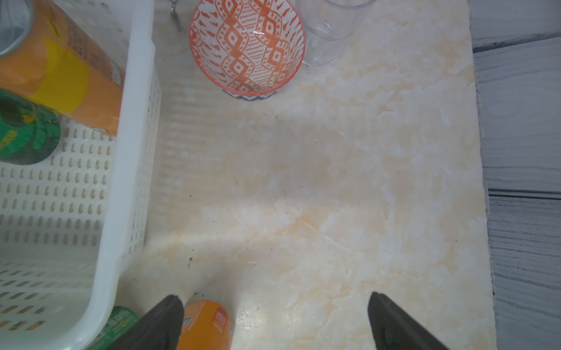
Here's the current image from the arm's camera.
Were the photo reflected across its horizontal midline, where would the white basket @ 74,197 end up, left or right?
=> left
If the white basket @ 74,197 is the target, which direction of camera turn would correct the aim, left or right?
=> left
